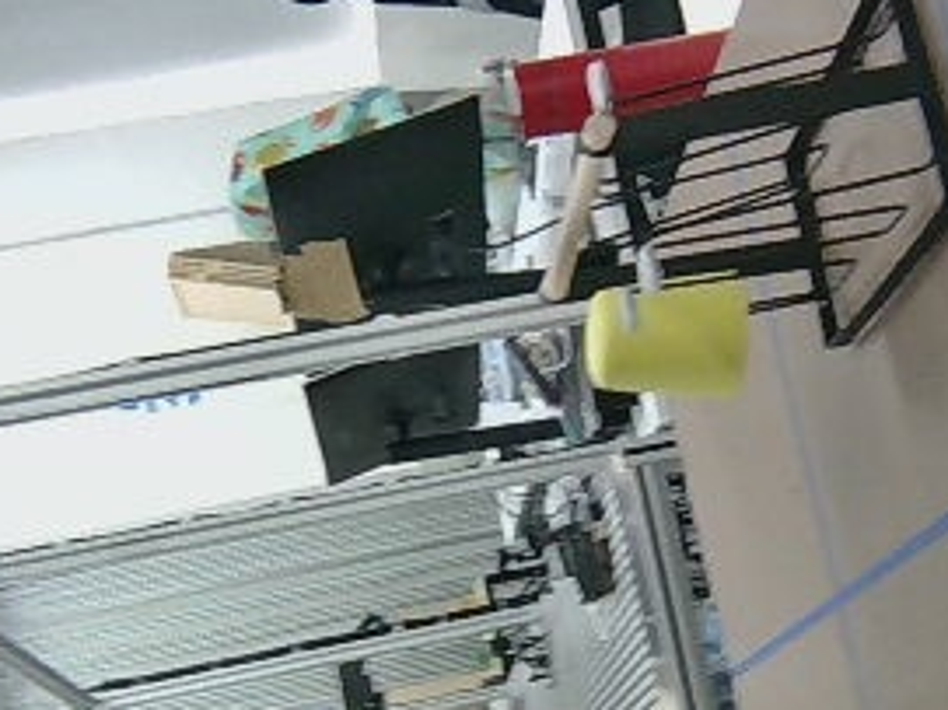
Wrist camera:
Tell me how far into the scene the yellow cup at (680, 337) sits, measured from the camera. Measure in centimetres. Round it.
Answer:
It's roughly 92 centimeters from the lens.
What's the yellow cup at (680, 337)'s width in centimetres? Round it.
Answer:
6 centimeters wide.
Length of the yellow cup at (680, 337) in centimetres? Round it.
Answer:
It's 9 centimeters long.
